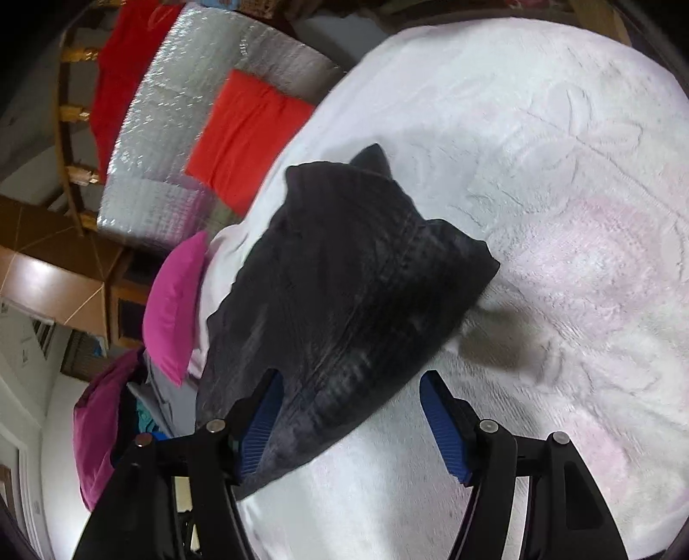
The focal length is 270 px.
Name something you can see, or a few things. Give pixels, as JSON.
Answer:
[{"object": "red garment", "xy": [125, 73]}]

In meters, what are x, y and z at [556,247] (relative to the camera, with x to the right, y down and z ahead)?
(0.114, -0.031, 0.111)

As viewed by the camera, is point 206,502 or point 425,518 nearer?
point 206,502

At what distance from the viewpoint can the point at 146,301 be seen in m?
0.869

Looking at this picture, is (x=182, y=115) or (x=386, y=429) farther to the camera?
(x=182, y=115)

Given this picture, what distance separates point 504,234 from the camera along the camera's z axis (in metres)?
0.137

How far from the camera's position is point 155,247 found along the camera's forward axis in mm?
919

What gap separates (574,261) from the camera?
10.2 cm

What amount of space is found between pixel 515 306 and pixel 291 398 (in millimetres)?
145

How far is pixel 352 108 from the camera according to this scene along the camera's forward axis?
1.153 feet

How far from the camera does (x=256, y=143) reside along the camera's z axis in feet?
2.041

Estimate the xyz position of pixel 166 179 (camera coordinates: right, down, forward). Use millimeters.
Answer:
(-691, -470, 748)

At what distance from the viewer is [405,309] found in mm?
128

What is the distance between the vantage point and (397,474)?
149mm

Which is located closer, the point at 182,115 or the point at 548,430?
the point at 548,430

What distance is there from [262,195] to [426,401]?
2.033 ft

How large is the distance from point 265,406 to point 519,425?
0.396 feet

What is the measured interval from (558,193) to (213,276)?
2.250 feet
